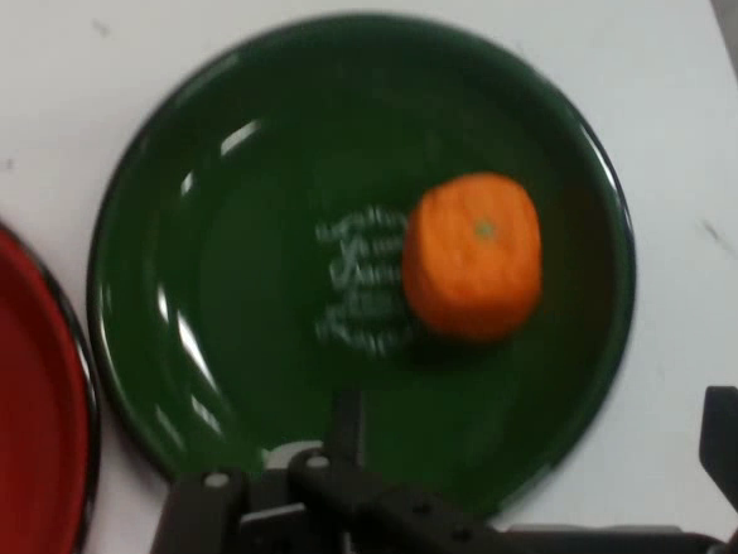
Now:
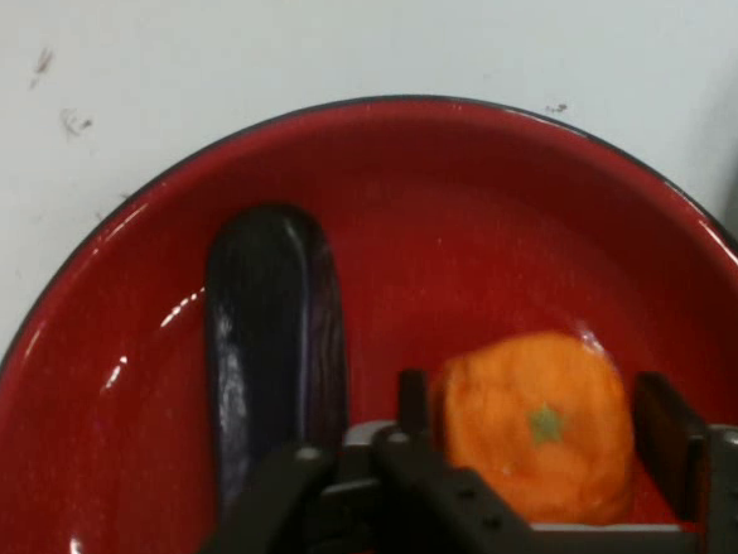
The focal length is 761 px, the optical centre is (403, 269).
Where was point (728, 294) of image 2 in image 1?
[47, 321]
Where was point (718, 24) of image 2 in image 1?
[130, 91]
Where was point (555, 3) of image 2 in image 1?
[10, 72]
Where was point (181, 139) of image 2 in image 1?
out of view
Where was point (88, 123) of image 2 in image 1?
out of view
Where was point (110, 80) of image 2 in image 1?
out of view
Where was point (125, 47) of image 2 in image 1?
out of view
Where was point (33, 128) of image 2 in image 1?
out of view
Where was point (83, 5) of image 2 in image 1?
out of view
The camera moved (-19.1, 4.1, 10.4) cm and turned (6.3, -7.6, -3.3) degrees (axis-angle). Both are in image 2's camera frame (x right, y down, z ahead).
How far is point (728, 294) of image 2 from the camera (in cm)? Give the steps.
In image 1: (47, 321)
Lens distortion: small
With the camera's turn undone = (47, 321) rotated by (-6.3, 7.6, 3.3) degrees = (156, 384)
Parallax in x = 156 - 728 = -572 px
Pixels from centre = 156 - 403 = -247 px
Depth = (focal length * move right - pixels from centre * move ahead) / parallax = (761 * (-19.1) - (-247) * 10.4) / (-572) = (-14535.1 - (-2568.8)) / (-572) = -11966.3 / (-572) = 20.9 cm
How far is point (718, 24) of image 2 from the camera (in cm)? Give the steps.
In image 1: (130, 91)
Lens distortion: small
With the camera's turn undone = (130, 91) rotated by (-6.3, 7.6, 3.3) degrees = (251, 171)
Parallax in x = 251 - 718 = -467 px
Pixels from centre = 251 - 403 = -152 px
Depth = (focal length * move right - pixels from centre * move ahead) / parallax = (761 * (-19.1) - (-152) * 10.4) / (-467) = (-14535.1 - (-1580.8)) / (-467) = -12954.3 / (-467) = 27.7 cm
